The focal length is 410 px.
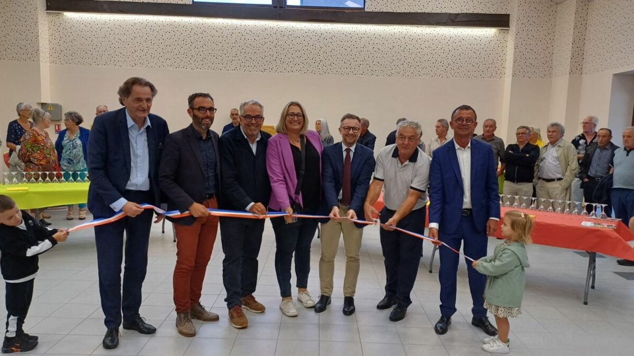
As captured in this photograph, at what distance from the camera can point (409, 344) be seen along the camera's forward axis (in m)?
3.13

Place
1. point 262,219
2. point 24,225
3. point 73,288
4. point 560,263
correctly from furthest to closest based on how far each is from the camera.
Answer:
point 560,263 > point 73,288 > point 262,219 > point 24,225

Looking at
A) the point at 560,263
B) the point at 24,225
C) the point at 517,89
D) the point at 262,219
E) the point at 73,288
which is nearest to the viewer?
the point at 24,225

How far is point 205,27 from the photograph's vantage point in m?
9.74

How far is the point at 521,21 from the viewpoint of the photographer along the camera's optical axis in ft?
30.4

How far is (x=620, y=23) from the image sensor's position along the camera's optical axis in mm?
7738

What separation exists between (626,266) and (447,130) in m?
3.09

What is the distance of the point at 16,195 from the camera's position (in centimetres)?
477

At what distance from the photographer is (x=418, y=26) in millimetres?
9715

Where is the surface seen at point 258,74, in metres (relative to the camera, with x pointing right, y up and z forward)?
(-1.43, 2.54, 9.96)

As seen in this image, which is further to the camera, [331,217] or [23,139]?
[23,139]

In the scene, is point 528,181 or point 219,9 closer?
point 528,181

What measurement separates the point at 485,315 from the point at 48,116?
6.15 metres

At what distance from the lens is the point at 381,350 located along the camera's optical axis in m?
3.03

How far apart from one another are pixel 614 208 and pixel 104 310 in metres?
6.41

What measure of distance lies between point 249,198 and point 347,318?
137cm

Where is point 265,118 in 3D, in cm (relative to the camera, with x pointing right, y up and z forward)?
(-132, 154, 1047)

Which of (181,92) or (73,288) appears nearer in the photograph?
(73,288)

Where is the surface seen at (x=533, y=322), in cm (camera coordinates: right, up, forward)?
(193, -129, 360)

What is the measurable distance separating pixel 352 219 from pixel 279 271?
2.72ft

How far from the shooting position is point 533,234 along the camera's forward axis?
13.8 ft

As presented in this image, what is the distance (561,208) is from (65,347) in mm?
5061

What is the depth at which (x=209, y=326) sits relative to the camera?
3340 mm
